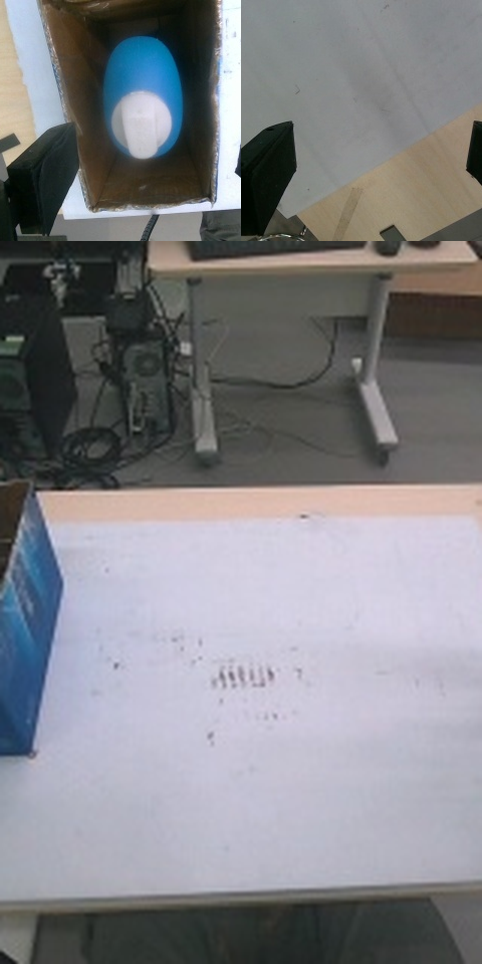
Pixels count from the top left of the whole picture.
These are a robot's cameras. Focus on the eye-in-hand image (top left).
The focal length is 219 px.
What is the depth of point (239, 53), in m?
0.28
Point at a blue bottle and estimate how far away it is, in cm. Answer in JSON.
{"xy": [144, 102], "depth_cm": 11.1}
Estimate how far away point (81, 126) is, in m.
0.17
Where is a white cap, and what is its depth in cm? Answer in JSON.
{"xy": [141, 124], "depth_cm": 11.1}
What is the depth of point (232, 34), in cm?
27.7
